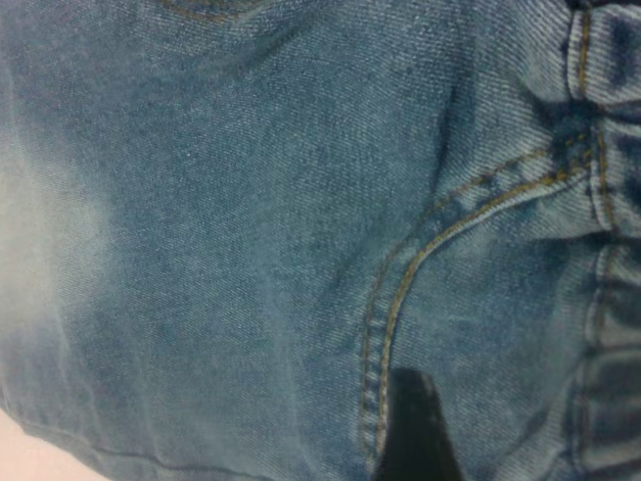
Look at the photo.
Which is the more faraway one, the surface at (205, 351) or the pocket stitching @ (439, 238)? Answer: the surface at (205, 351)
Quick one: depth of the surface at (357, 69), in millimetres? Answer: 167 millimetres
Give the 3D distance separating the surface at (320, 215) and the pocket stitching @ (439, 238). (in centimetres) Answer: 3.8 centimetres
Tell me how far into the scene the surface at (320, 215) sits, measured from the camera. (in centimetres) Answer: 18.1 centimetres
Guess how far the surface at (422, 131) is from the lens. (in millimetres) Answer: 156 millimetres
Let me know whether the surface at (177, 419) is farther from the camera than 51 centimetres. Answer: no
